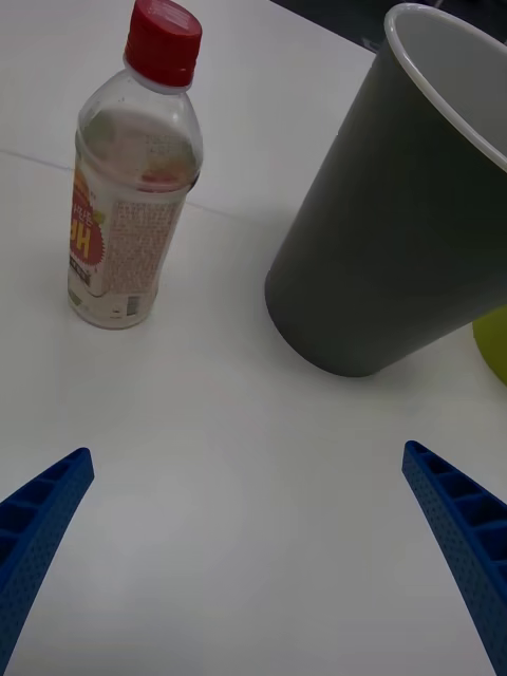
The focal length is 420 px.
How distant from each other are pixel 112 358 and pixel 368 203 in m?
0.214

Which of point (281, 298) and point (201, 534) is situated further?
point (281, 298)

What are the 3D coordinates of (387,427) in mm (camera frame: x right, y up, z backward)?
(126, -81, -387)

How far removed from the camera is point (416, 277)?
0.270 metres

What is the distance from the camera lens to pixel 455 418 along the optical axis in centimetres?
42.7

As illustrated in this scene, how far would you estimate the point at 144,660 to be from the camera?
23.7 cm

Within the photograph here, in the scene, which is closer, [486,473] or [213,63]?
[486,473]

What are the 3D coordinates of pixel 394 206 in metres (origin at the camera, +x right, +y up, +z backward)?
(0.085, 0.080, -0.247)

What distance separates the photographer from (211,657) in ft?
0.818

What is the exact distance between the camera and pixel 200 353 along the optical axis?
0.350m

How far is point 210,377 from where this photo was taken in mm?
342

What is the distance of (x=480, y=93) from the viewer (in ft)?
1.093

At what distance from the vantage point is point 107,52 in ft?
1.660

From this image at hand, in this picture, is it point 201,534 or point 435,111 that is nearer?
point 435,111

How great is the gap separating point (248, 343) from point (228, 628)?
21.3 cm

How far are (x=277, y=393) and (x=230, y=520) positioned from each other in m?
0.112

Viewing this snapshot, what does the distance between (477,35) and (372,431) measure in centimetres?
32.3

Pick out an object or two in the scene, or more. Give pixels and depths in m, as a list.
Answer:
- bottle (128, 175): 0.210 m
